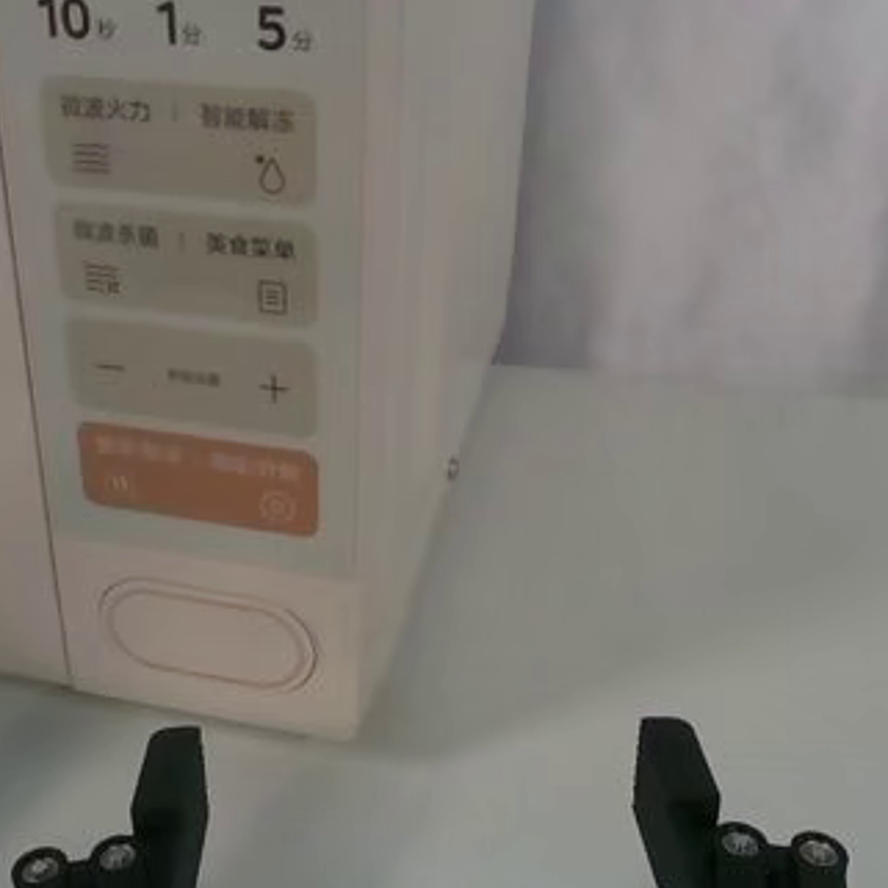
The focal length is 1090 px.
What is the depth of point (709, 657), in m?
0.34
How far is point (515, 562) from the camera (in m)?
0.38
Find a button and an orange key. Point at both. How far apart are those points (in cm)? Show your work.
Button: at (208, 637), depth: about 27.4 cm
Orange key: at (195, 479), depth: about 25.3 cm
Offset in the image plane: about 4.1 cm
Depth offset = 27.4 - 25.3 = 2.1 cm
Straight-line distance = sqrt(offset in the image plane^2 + depth offset^2) = sqrt(4.1^2 + 2.1^2) = 4.6 cm
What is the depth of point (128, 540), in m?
0.27
